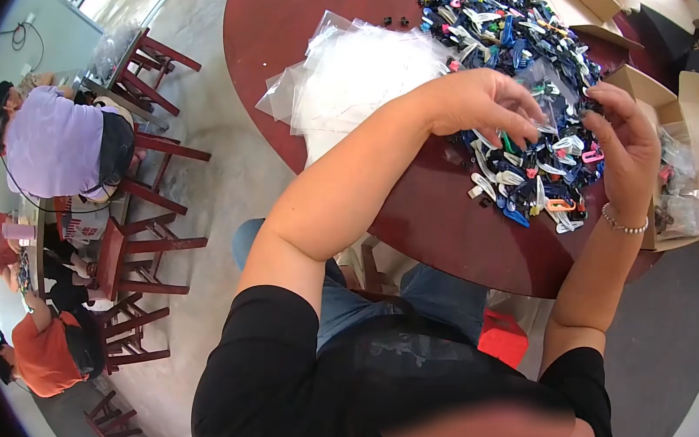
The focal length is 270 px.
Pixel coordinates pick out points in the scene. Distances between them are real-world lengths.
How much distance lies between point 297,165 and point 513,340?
978 mm

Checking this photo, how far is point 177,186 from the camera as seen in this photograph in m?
1.31

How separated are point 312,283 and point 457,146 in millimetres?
242

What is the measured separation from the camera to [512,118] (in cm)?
20.1

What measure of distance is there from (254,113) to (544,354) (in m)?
0.54

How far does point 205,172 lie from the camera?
1289 mm

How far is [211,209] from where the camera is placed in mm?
1276

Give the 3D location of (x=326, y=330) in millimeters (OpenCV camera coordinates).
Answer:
(-52, 232, 524)

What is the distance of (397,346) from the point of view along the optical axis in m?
0.25

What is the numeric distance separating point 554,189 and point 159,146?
1.45 m

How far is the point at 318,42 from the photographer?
321 mm

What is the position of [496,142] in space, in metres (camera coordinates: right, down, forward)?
(0.164, -0.085, 0.260)

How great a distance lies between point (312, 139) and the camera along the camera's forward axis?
0.33 metres

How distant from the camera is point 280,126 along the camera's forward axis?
1.110 ft

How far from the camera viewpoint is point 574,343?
0.22 m

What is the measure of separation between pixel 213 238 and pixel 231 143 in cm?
50.3

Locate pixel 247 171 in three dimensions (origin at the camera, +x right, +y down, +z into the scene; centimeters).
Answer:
(-51.8, -23.3, 127.2)
